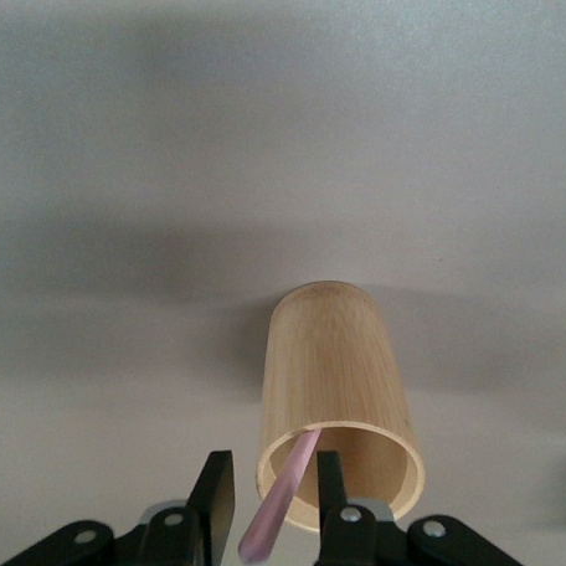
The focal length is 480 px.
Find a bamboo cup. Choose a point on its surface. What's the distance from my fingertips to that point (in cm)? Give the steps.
Where the fingertips would meet: pixel (275, 474), depth ~ 16.4 cm
Bamboo cup: pixel (333, 377), depth ~ 22.9 cm
Ahead = object depth - fingertip depth = 22.9 - 16.4 = 6.5 cm
Right of the fingertips ~ 2.3 cm
Down from the fingertips ~ -2.3 cm
Total distance = sqrt(ahead**2 + right**2 + down**2) = sqrt(6.5**2 + 2.3**2 + (-2.3)**2) = 7.3 cm
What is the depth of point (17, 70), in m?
0.243
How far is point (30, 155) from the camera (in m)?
0.266
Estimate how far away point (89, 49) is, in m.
0.239
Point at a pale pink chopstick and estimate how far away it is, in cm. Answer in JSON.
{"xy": [258, 540], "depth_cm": 13.0}
